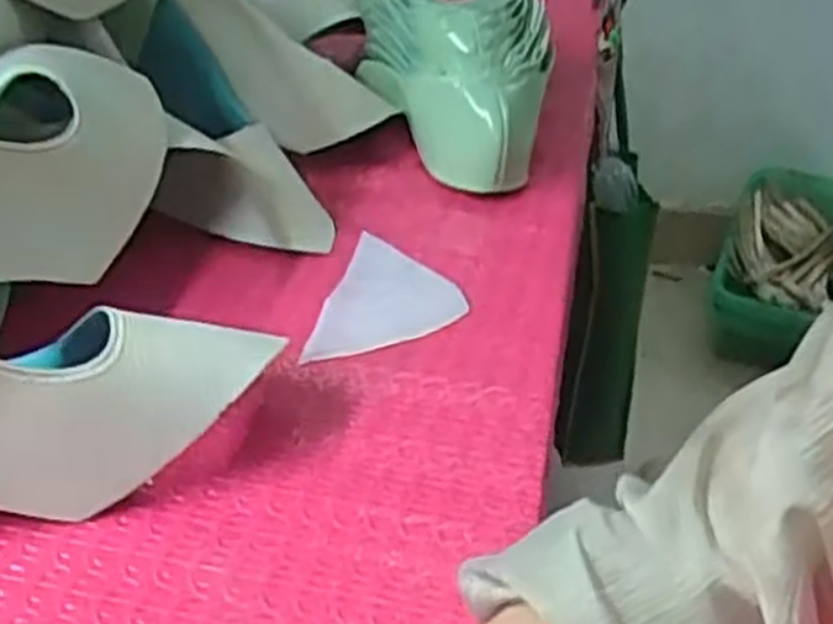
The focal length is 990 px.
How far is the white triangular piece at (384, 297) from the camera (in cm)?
59.3
